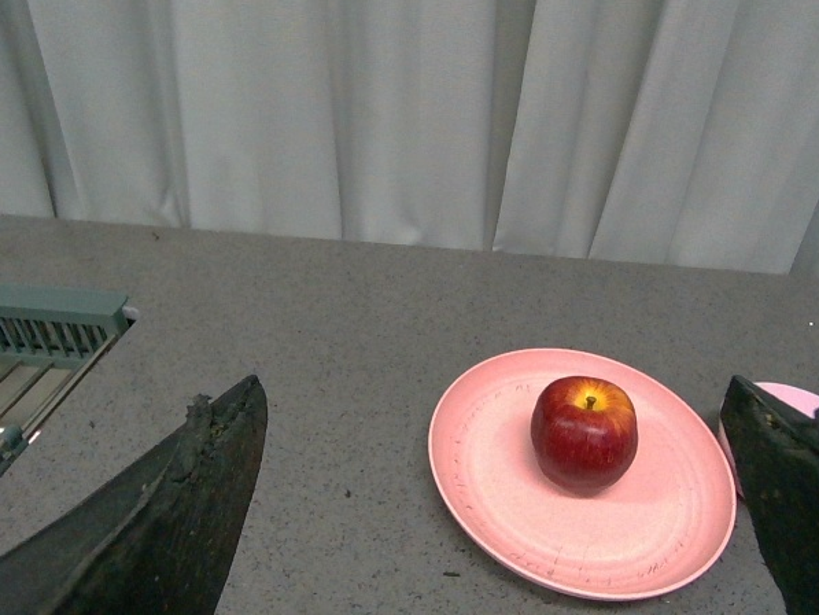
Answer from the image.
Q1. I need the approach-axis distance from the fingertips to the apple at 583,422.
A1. About 20.4 centimetres.

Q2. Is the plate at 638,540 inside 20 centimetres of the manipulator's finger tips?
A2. No.

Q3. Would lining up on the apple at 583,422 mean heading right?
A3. Yes.

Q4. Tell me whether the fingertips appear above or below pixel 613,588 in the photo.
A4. Above.

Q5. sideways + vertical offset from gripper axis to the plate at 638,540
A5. Right by 13.1 centimetres, down by 27.4 centimetres.

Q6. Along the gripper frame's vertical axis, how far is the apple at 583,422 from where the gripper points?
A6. Down by 19.9 centimetres.

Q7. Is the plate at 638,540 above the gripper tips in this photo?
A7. No.

